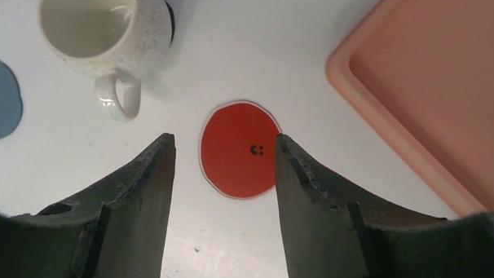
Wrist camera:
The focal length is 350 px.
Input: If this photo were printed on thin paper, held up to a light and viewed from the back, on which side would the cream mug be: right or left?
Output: Right.
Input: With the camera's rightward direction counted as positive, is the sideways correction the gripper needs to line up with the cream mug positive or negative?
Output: Negative.
